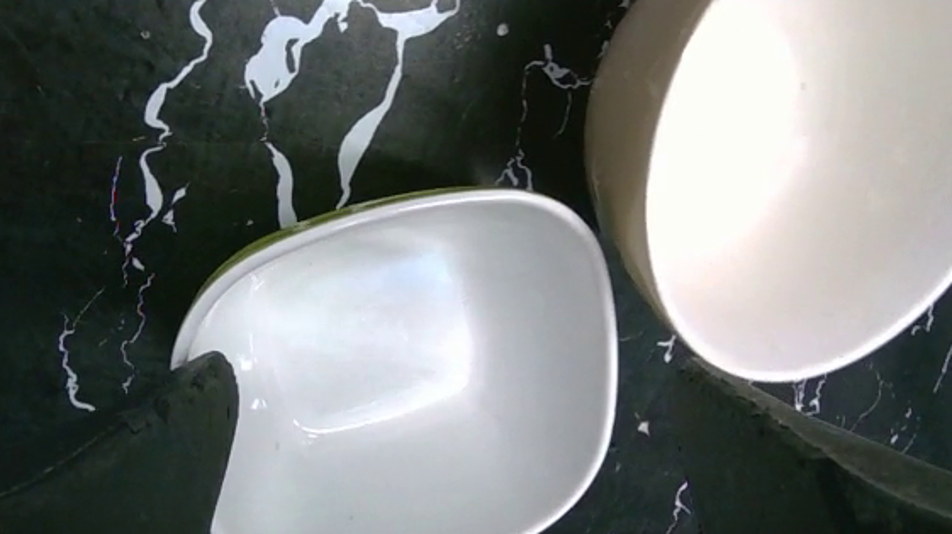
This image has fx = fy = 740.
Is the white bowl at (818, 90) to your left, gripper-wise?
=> nope
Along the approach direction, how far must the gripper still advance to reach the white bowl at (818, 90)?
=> 9.9 centimetres
